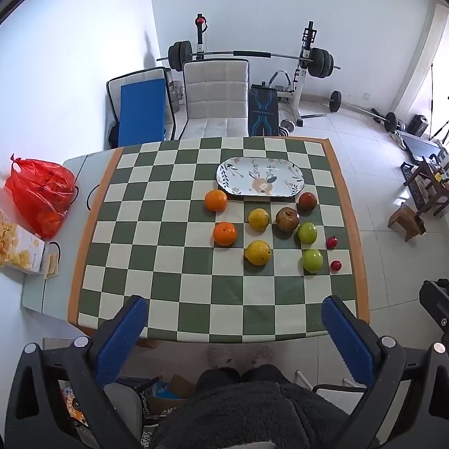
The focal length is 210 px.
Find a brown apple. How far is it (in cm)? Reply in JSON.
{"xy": [287, 219], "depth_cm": 52.8}
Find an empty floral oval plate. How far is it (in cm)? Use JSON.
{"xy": [231, 166], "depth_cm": 64.9}
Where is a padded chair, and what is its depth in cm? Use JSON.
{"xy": [216, 97], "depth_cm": 110.1}
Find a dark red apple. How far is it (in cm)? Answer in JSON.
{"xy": [307, 201], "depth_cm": 55.9}
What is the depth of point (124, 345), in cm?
8.4
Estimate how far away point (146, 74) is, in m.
0.903
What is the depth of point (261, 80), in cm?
186.5
